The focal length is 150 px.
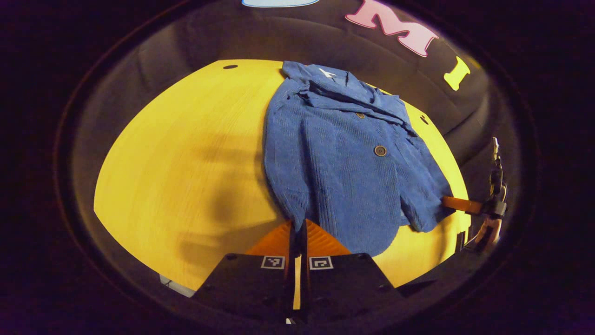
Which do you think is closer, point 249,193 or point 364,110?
point 249,193

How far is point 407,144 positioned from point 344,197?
0.718 feet

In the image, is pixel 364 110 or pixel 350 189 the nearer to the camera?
pixel 350 189

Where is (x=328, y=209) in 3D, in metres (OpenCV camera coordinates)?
(0.033, 0.044, 0.147)

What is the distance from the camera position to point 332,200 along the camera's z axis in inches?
5.99

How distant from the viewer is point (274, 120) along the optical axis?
21.1 centimetres

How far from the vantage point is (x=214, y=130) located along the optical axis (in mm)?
195

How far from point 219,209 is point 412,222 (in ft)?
0.833

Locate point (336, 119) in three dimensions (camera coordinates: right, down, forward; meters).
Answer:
(0.066, -0.098, 0.226)

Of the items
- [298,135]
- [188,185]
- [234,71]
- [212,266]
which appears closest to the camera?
[212,266]

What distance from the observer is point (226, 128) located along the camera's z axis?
0.652 feet

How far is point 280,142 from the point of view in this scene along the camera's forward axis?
194 millimetres

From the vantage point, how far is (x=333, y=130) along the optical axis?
0.709 ft

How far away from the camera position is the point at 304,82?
272mm

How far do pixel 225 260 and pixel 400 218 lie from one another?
211 mm

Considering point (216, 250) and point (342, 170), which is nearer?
point (216, 250)

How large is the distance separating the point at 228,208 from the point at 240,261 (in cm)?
8.6

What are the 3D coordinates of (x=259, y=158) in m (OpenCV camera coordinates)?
(-0.047, -0.018, 0.183)

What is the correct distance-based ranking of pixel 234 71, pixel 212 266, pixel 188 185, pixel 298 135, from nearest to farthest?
pixel 212 266 < pixel 188 185 < pixel 298 135 < pixel 234 71

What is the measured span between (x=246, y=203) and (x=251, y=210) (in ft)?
0.034

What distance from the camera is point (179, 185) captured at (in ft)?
0.471

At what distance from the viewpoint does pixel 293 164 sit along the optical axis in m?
0.181

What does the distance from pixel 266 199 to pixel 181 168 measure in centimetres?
12.7
